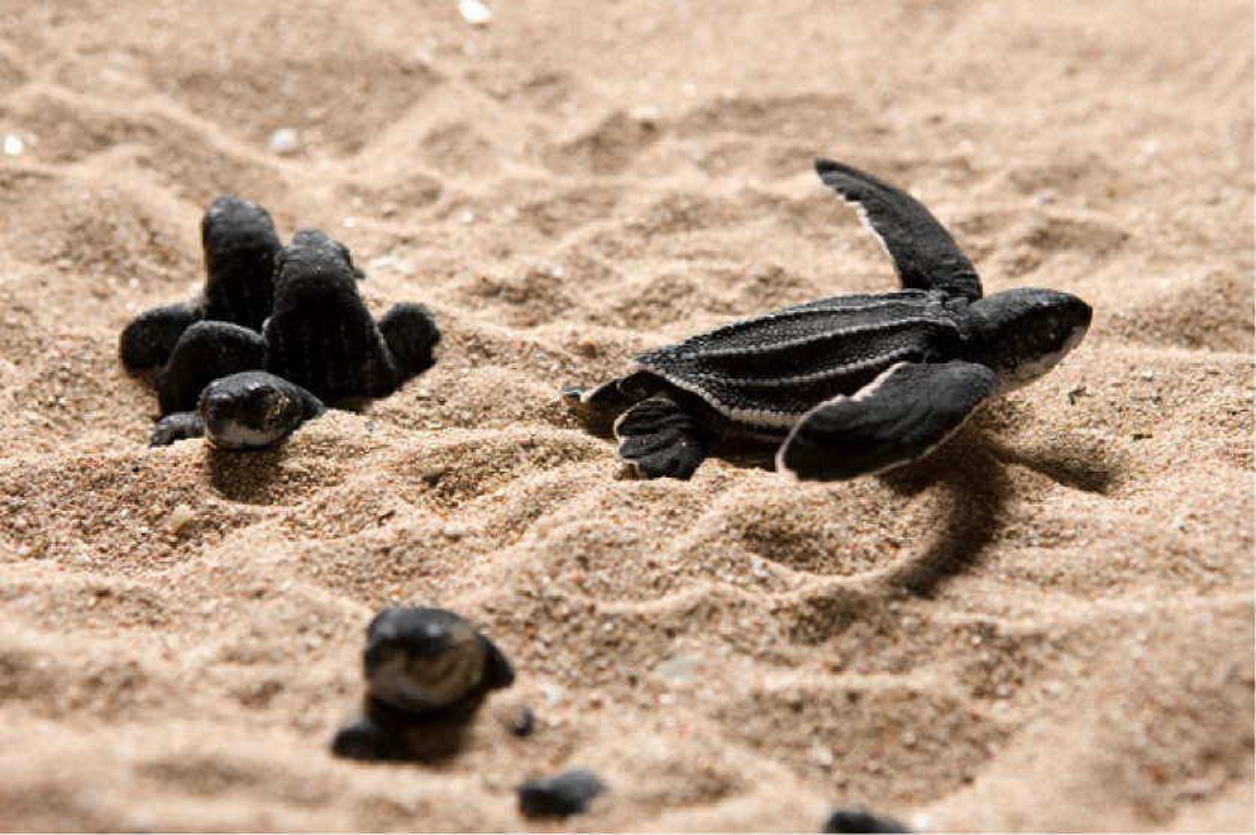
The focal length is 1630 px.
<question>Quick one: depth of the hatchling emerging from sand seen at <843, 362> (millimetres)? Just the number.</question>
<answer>253</answer>
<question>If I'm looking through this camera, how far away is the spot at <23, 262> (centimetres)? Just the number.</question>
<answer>29.7</answer>
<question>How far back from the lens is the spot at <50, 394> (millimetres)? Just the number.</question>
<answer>271</answer>
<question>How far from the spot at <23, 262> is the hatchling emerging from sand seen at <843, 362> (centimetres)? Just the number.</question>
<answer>15.1</answer>
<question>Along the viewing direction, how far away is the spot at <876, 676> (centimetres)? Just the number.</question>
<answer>21.1</answer>
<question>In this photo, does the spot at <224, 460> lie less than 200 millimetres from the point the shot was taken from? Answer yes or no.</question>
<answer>no</answer>
